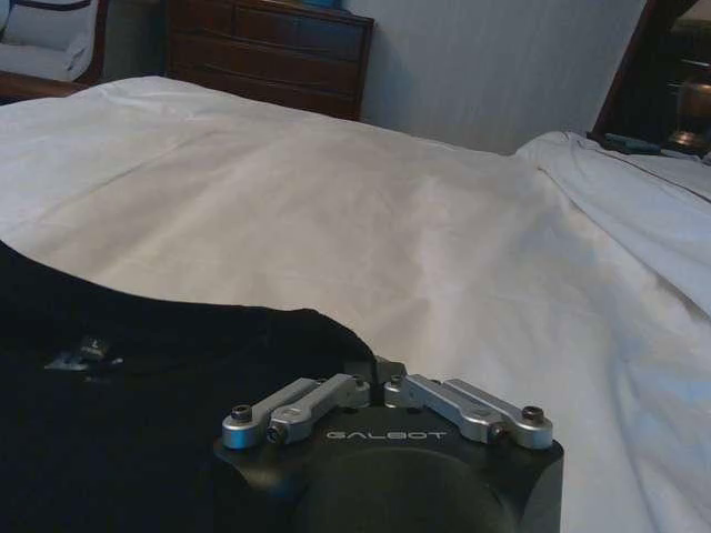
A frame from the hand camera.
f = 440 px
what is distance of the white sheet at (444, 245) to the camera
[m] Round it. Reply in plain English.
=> The camera is 0.51 metres from the white sheet at (444, 245).
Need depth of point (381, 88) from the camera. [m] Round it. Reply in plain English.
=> 2.83 metres or so.
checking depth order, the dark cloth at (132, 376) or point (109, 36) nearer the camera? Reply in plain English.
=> The dark cloth at (132, 376) is nearer.
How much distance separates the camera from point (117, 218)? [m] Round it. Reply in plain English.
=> It's about 0.46 metres away.
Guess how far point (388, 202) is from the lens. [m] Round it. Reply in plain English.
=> Depth: 0.63 metres.
